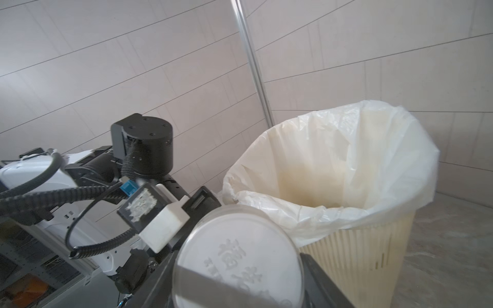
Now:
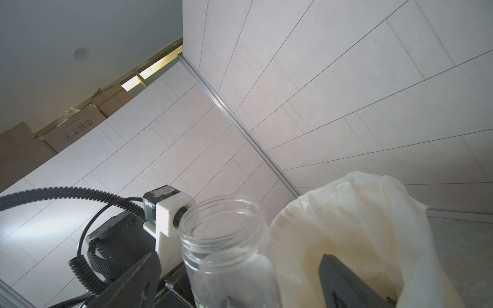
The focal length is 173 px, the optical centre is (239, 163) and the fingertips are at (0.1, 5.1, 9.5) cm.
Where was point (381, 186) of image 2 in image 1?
[392, 116]
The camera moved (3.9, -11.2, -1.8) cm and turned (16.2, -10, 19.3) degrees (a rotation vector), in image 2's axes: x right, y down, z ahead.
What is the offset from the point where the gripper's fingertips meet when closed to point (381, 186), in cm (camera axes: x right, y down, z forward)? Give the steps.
Same point in image 1: (392, 116)
Lens distortion: small
Corrected for the turn = (392, 116) rotated by (-16.2, 10, -19.3) degrees = (419, 105)
Shift in y = 105 − 186 = -81 px
Pixels from centre = 105 − 163 = -58 px
Depth = (focal length × move down − pixels from centre × move ahead) / shift = (173 × (-11.2) − (-58) × (-1.8)) / (-81) = (-1937.6 − 104.4) / (-81) = -2042 / (-81) = 25.2 cm
Right of the camera ≈ 20.9 cm
Down from the camera ≈ 3.2 cm
From the fingertips = (right, down, depth) − fingertips = (20.9, 3.2, 25.2) − (0.1, 5.1, 9.5) = (20.8, -1.9, 15.7) cm
Between the fingers? no
